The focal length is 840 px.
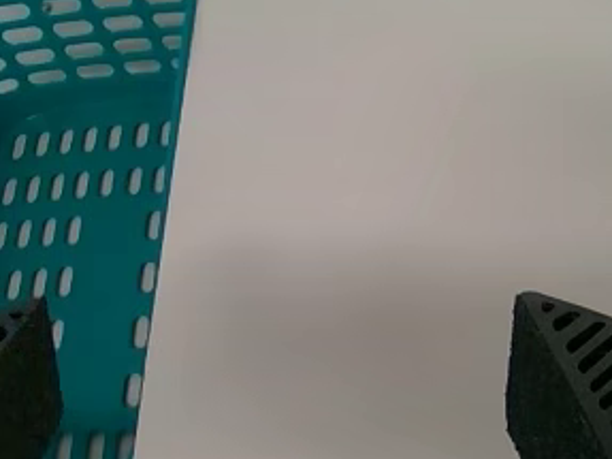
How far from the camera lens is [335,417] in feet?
0.751

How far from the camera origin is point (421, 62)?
0.282 meters

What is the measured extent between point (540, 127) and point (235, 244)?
0.102 metres

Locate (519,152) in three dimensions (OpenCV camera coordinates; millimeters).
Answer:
(66, -23, 259)

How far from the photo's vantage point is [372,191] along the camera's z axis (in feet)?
0.858

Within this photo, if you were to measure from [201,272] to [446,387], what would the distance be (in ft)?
0.274

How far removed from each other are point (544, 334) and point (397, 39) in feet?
0.637

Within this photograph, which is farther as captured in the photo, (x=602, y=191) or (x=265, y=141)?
(x=265, y=141)

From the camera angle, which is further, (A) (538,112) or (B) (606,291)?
(A) (538,112)

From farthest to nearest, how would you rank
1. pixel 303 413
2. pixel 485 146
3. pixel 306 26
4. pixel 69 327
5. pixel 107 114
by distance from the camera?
pixel 107 114
pixel 69 327
pixel 306 26
pixel 485 146
pixel 303 413

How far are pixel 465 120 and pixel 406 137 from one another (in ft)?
0.064

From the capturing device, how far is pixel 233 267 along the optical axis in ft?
0.844

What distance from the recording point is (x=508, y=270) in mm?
241

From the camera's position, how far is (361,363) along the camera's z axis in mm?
235

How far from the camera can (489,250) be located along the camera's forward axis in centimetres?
24.5

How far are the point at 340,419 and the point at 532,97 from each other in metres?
0.120

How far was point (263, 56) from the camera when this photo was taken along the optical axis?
0.967 feet

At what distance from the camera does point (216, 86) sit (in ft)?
0.959

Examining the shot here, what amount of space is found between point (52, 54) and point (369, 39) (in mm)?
343

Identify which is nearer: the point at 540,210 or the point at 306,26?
the point at 540,210

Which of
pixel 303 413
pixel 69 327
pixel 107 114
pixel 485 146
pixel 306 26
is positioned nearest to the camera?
pixel 303 413

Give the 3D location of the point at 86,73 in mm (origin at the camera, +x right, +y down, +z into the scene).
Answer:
(-149, -105, 584)

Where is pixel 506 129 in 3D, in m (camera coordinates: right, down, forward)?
(0.063, -0.031, 0.264)
